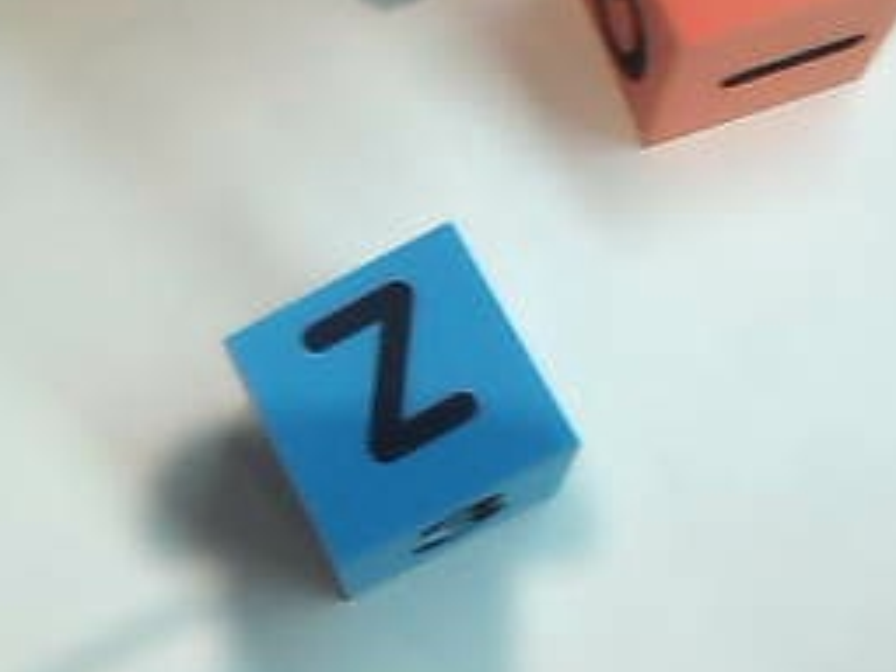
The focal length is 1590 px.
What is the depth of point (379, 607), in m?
0.333
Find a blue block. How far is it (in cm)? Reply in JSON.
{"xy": [414, 421], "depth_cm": 29.4}
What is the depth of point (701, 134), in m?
0.356
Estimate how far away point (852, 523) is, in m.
0.327
